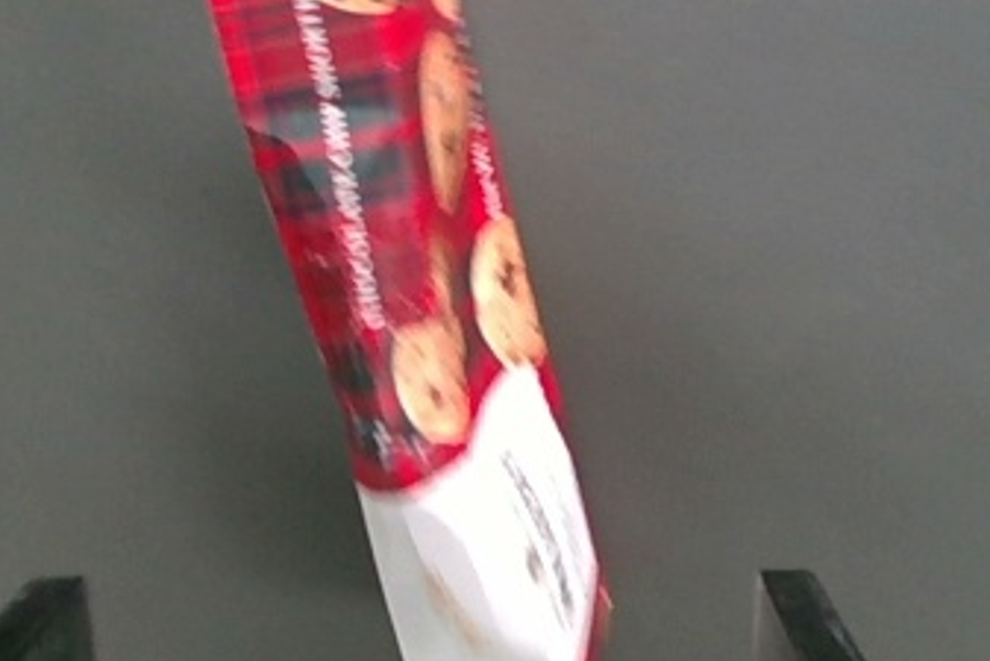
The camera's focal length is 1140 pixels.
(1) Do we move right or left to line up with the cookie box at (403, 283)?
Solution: left
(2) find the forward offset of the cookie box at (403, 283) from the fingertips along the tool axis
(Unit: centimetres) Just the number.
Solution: 11.8
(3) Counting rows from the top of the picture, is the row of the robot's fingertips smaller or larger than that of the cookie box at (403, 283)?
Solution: larger
